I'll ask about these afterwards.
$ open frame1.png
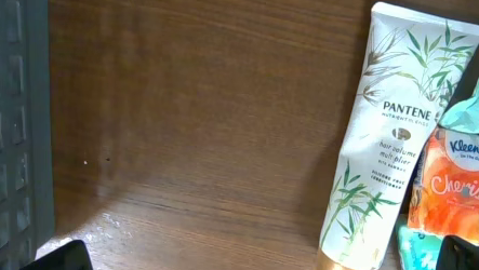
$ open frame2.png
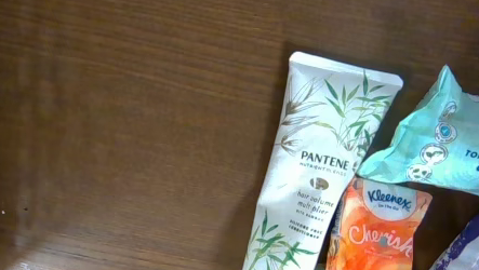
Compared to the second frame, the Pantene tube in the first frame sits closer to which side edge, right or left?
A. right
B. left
A
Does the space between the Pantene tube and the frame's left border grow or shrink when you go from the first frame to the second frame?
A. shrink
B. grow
A
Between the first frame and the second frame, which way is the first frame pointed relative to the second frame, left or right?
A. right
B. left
B
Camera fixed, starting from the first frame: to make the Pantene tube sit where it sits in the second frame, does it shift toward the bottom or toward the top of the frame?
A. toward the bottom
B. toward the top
A
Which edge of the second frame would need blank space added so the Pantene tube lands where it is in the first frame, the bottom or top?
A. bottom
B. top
A
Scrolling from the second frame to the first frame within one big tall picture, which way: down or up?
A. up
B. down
B
